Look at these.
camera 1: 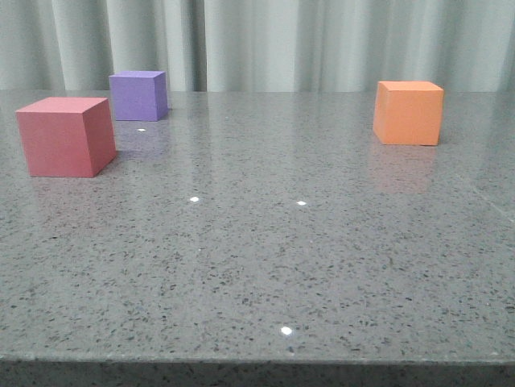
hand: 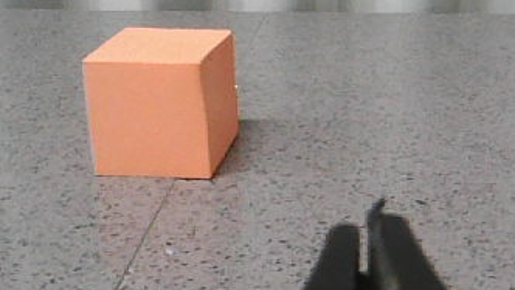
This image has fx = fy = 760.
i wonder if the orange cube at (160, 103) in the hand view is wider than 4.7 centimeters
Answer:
yes
